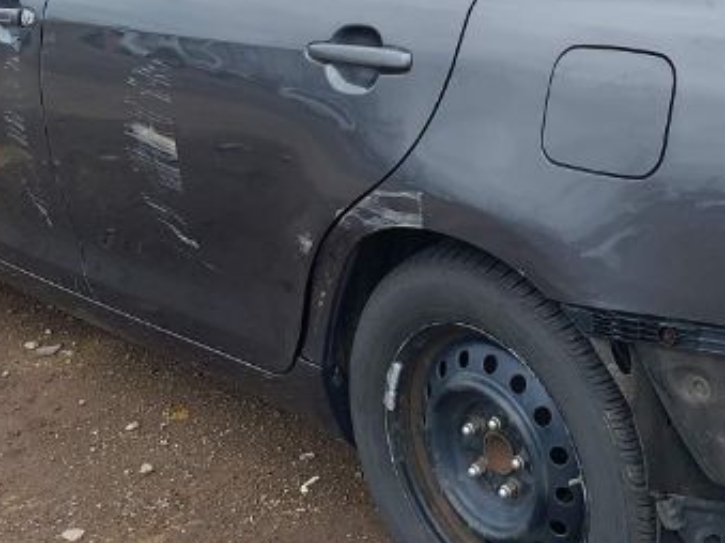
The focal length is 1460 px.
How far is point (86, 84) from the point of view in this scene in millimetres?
3310

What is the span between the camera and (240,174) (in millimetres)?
2924

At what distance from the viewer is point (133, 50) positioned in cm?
315

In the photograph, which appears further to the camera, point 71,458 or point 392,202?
point 71,458

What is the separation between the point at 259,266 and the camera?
2.97 m

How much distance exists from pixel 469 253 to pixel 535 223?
0.25m

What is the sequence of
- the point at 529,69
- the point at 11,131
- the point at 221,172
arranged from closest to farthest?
the point at 529,69, the point at 221,172, the point at 11,131

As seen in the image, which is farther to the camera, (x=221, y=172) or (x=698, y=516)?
(x=221, y=172)

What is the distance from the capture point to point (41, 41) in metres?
3.44

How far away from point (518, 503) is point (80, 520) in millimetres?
1287

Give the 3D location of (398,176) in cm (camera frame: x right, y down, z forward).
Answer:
(6, -16, 254)

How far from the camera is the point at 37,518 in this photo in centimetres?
362

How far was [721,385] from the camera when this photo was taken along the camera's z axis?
2.17 meters

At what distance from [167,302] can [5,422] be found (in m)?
0.99

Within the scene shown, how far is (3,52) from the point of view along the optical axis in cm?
361

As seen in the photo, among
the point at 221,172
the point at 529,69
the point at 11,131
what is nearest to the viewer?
the point at 529,69

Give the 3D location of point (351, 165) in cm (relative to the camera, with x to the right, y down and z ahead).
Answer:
(-2, -19, 264)

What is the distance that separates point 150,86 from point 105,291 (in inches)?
25.0

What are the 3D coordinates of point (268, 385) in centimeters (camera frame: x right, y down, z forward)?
(-19, 23, 315)

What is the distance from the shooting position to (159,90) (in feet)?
10.1

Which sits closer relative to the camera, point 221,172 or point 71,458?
point 221,172

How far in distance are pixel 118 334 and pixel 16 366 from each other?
876mm

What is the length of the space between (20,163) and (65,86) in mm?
352
